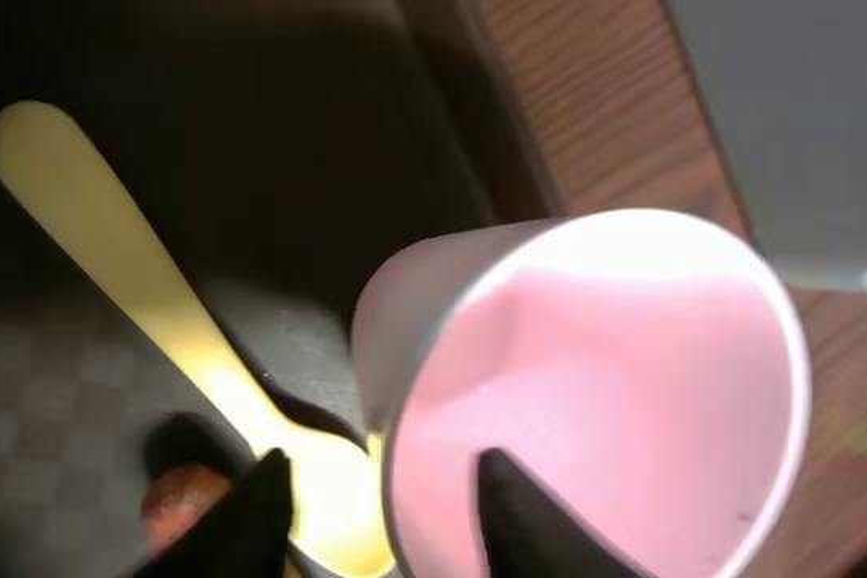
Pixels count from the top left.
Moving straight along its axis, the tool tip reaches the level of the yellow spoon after 59mm.
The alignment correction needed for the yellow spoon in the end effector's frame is 83mm left and 44mm up.
